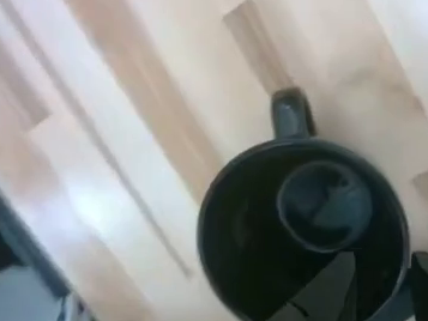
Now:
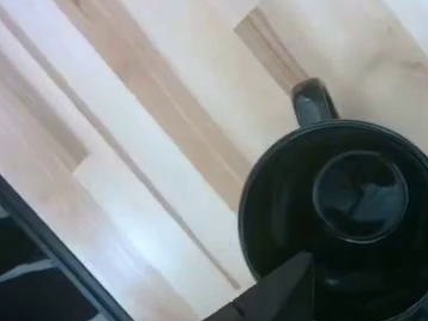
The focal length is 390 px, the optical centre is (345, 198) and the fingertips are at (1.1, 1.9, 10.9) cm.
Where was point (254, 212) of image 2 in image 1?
[217, 211]
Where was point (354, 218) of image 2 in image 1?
[315, 227]
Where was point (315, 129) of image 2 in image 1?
[291, 144]
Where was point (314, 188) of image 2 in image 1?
[279, 194]
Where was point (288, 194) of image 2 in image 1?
[252, 197]
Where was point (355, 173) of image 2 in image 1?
[322, 182]
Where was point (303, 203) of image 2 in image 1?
[267, 207]
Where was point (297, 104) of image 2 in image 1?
[277, 110]
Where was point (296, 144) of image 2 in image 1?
[267, 152]
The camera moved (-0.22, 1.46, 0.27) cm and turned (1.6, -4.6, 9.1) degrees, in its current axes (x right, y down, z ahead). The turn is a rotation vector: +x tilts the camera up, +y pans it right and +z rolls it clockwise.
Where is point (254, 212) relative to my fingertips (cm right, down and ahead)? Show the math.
Same point in image 1: (217, 211)
Lens distortion: small
Without the rotation = (217, 211) rotated by (-1.6, 4.6, -9.1) degrees = (255, 239)
Shift in y = 239 − 212 = 27 px
Pixels from centre = 239 − 198 = 41 px
Depth = (focal length × move down − pixels from centre × move ahead) ÷ shift = (390 × 1.46 − 41 × 0.27) ÷ 27 = (569.4 − 11.07) ÷ 27 = 558.33 ÷ 27 = 20.7 cm
Right of the camera = (x − centre x) × depth ÷ focal length = (254 − 345) × 20.7 ÷ 390 = -4.8 cm
Down from the camera = (y − centre y) × depth ÷ focal length = (212 − 198) × 20.7 ÷ 390 = 0.7 cm
From the fingertips = (right, down, depth) − fingertips = (-4.8, 0.7, 20.7) − (1.1, 1.9, 10.9) = (-5.9, -1.2, 9.8) cm
Between the fingers? no
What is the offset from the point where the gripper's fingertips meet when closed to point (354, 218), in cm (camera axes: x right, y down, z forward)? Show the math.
Same point in image 1: (315, 227)
Lens distortion: small
Without the rotation = (315, 227) rotated by (-1.6, 4.6, -9.1) degrees = (352, 240)
Shift in y = 240 − 218 = 22 px
Pixels from centre = 240 − 198 = 42 px
Depth = (focal length × move down − pixels from centre × move ahead) ÷ shift = (390 × 1.46 − 42 × 0.27) ÷ 22 = (569.4 − 11.34) ÷ 22 = 558.06 ÷ 22 = 25.4 cm
Right of the camera = (x − centre x) × depth ÷ focal length = (354 − 345) × 25.4 ÷ 390 = 0.6 cm
Down from the camera = (y − centre y) × depth ÷ focal length = (218 − 198) × 25.4 ÷ 390 = 1.3 cm
From the fingertips = (right, down, depth) − fingertips = (0.6, 1.3, 25.4) − (1.1, 1.9, 10.9) = (-0.5, -0.6, 14.5) cm
Between the fingers? no
